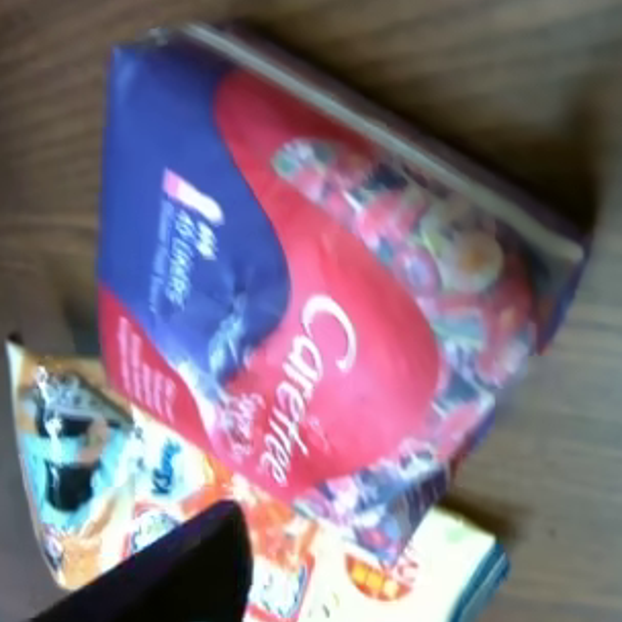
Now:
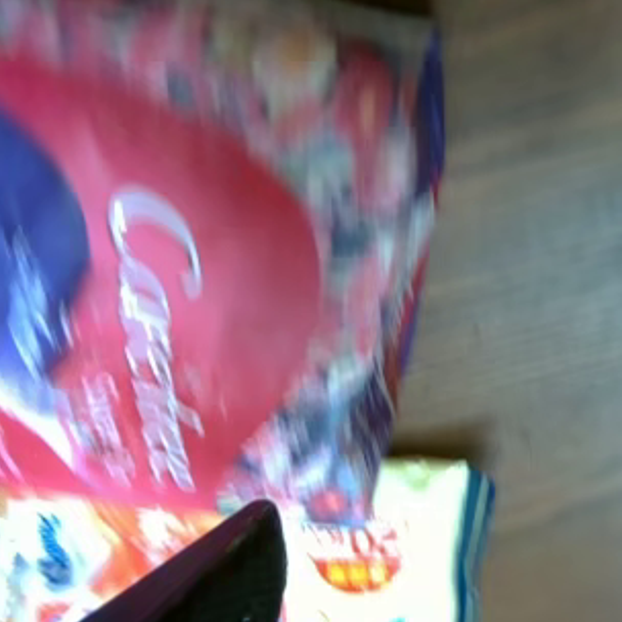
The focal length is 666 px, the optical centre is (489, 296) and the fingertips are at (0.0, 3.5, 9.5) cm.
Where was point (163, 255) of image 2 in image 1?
[330, 343]
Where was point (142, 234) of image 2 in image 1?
[322, 324]
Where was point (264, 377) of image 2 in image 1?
[363, 445]
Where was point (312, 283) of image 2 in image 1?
[424, 402]
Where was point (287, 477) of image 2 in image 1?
[350, 511]
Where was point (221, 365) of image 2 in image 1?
[338, 424]
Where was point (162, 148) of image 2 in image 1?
[360, 281]
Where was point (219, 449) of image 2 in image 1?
[312, 473]
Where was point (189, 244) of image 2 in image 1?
[351, 344]
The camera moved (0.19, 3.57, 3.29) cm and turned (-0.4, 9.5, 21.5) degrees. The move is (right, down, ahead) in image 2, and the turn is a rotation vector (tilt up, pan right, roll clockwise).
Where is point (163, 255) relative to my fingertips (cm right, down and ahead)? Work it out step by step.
Match in image 1: (330, 343)
Lens distortion: small
With the camera's turn undone = (330, 343) rotated by (0.4, -9.5, -21.5) degrees = (240, 420)
Disparity in y = 420 - 255 = 165 px
Pixels from centre = 420 - 296 = 124 px
Depth = (focal length × move down - pixels from centre × move ahead) / disparity = (666 × 3.57 - 124 × 3.29) / 165 = (2377.62 - 407.96) / 165 = 1969.66 / 165 = 11.9 cm
Right of the camera = (x - centre x) × depth / focal length = (163 - 489) × 11.9 / 666 = -5.8 cm
Down from the camera = (y - centre y) × depth / focal length = (255 - 296) × 11.9 / 666 = -0.7 cm
From the fingertips = (right, down, depth) - fingertips = (-5.8, -0.7, 11.9) - (0.0, 3.5, 9.5) = (-5.8, -4.2, 2.4) cm
Between the fingers? no
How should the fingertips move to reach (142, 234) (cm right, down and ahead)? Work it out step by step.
Match in image 1: (322, 324)
Lens distortion: small
With the camera's turn undone = (322, 324) rotated by (0.4, -9.5, -21.5) degrees = (224, 405)
Disparity in y = 405 - 234 = 171 px
Pixels from centre = 405 - 296 = 109 px
Depth = (focal length × move down - pixels from centre × move ahead) / disparity = (666 × 3.57 - 109 × 3.29) / 171 = (2377.62 - 358.61) / 171 = 2019.01 / 171 = 11.8 cm
Right of the camera = (x - centre x) × depth / focal length = (142 - 489) × 11.8 / 666 = -6.1 cm
Down from the camera = (y - centre y) × depth / focal length = (234 - 296) × 11.8 / 666 = -1.1 cm
From the fingertips = (right, down, depth) - fingertips = (-6.1, -1.1, 11.8) - (0.0, 3.5, 9.5) = (-6.1, -4.6, 2.3) cm
Between the fingers? no
